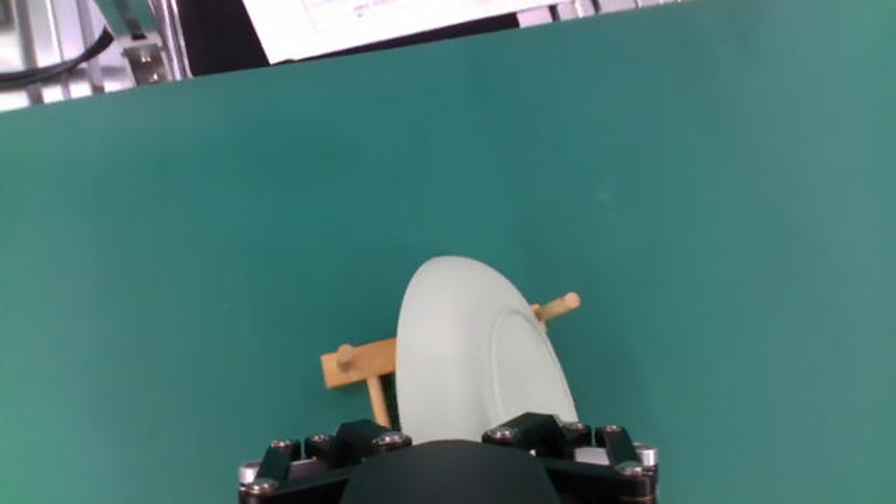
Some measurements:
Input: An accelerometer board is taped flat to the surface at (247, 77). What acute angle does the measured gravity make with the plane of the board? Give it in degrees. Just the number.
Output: 90
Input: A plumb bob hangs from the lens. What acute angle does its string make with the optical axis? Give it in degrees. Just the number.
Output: 17
